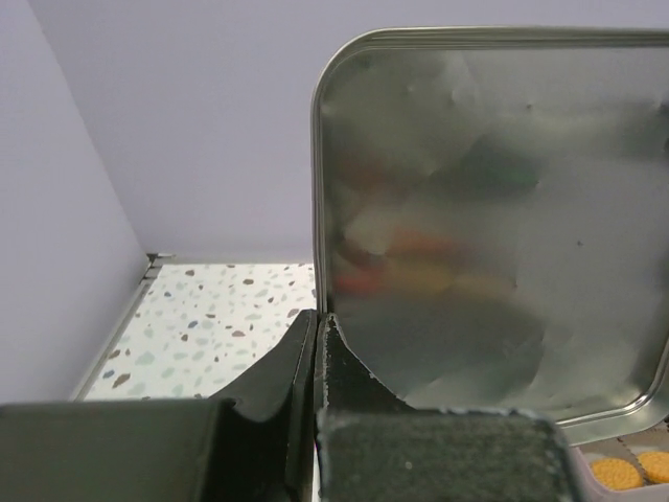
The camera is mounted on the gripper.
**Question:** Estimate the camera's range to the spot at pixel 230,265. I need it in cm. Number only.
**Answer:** 75

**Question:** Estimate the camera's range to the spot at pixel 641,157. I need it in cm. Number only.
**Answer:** 15

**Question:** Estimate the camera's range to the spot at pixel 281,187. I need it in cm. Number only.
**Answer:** 68

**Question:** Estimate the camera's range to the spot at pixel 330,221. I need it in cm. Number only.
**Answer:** 13

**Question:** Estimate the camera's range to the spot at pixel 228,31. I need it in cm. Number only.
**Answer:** 53

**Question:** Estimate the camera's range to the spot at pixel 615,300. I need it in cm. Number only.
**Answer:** 18

